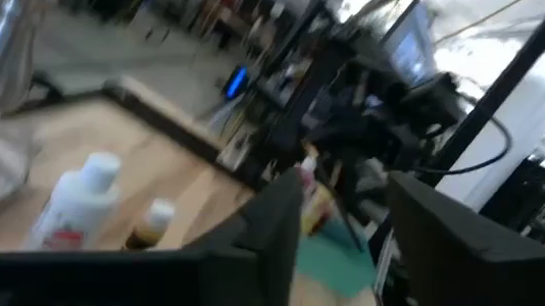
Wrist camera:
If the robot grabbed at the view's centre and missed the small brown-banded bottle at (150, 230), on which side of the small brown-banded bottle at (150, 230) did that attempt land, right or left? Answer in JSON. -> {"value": "right"}
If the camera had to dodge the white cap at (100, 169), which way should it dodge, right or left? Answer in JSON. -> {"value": "right"}
